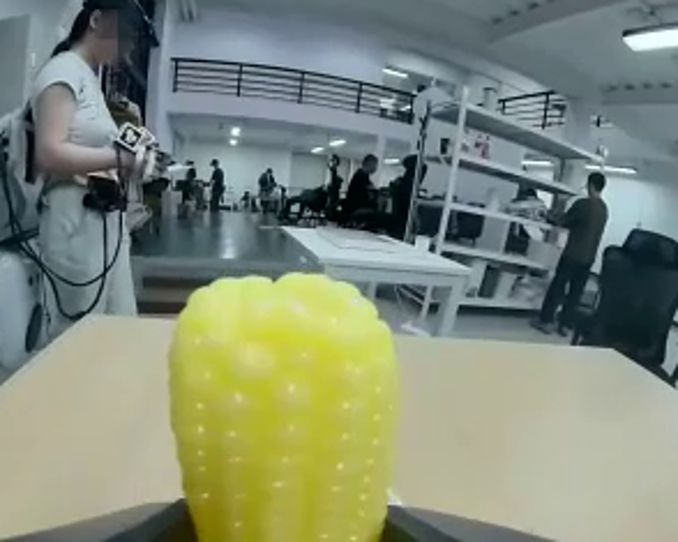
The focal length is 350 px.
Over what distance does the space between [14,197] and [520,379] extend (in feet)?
4.391

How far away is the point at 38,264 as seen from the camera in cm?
85.7

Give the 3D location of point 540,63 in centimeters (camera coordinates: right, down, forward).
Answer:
(221.2, -230.9, 343.6)

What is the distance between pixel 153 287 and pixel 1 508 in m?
2.856

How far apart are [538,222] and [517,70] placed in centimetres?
166.6

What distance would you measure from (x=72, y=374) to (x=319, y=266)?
2.863 ft

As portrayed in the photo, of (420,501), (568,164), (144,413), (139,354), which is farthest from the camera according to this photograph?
(568,164)

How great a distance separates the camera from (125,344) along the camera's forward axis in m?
0.381

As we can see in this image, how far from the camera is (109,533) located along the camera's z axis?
0.053 meters

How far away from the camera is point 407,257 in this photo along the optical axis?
52.10 inches

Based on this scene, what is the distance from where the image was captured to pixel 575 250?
3.327 m

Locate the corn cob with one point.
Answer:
[284, 453]

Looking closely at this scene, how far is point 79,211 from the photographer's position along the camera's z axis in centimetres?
86.1

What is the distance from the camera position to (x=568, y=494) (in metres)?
0.242

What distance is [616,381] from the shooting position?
0.487 m

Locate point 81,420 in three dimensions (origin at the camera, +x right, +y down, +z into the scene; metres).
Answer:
(-0.226, 0.126, 0.237)

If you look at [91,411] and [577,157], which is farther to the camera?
[577,157]

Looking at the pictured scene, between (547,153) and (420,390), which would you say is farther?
(547,153)
